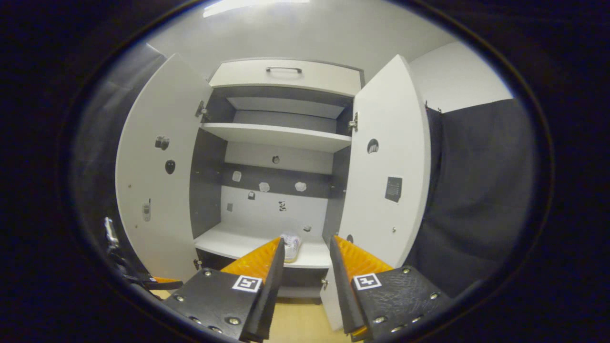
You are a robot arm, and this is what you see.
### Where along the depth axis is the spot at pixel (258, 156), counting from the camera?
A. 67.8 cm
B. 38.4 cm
A. 67.8 cm

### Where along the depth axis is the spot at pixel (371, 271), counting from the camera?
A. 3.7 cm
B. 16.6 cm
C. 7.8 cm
C. 7.8 cm

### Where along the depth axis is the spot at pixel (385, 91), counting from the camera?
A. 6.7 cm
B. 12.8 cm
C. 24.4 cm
C. 24.4 cm

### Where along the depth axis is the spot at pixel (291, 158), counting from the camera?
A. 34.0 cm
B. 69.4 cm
B. 69.4 cm

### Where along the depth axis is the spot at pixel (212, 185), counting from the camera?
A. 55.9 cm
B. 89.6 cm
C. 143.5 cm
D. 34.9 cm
A. 55.9 cm

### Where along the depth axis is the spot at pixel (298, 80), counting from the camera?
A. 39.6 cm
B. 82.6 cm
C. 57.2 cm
A. 39.6 cm

